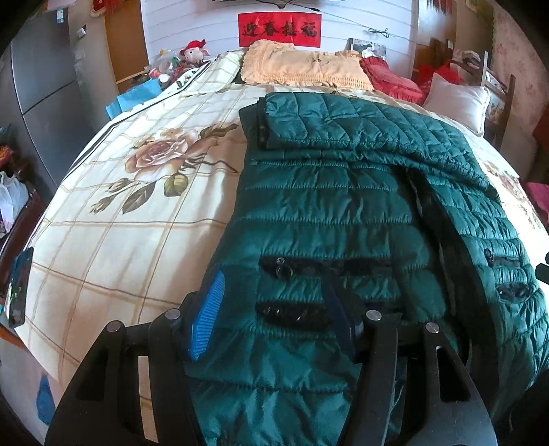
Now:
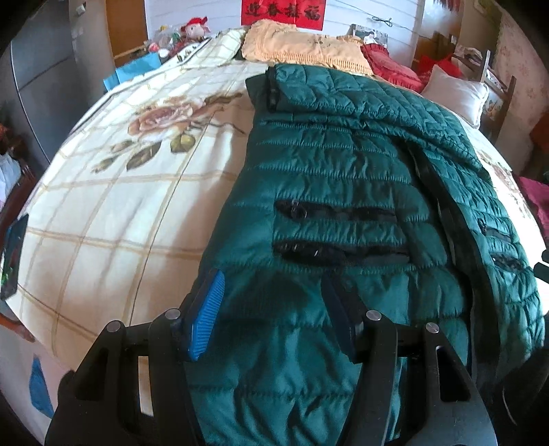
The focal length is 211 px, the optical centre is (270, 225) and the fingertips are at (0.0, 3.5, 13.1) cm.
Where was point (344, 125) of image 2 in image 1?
[339, 159]
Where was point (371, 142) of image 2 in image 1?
[368, 177]
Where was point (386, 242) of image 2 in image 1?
[378, 298]
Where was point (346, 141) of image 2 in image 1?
[341, 179]
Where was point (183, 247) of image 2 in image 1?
[174, 301]
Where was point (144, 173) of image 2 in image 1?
[138, 218]
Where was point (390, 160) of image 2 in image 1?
[389, 197]
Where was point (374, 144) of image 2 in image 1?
[371, 178]
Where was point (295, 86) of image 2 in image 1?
[285, 120]
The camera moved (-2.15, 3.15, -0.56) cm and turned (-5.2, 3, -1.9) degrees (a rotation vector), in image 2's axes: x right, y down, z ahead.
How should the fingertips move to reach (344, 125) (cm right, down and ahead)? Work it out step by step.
In image 1: (339, 159)
Lens distortion: too large to triangulate
Depth: about 24.9 cm
Right of the camera: about 9.9 cm
Down from the camera: about -13.5 cm
Offset = (right, down, depth) - fingertips = (9.9, -13.5, 24.9) - (0.0, 3.5, 13.1) = (9.9, -17.0, 11.8) cm
Would the fingertips close on that exact spot? no
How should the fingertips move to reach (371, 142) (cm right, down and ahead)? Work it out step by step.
In image 1: (368, 177)
Lens distortion: too large to triangulate
Depth: about 23.2 cm
Right of the camera: about 12.8 cm
Down from the camera: about -10.6 cm
Offset = (right, down, depth) - fingertips = (12.8, -10.6, 23.2) - (0.0, 3.5, 13.1) = (12.8, -14.1, 10.1) cm
Would the fingertips close on that exact spot? no
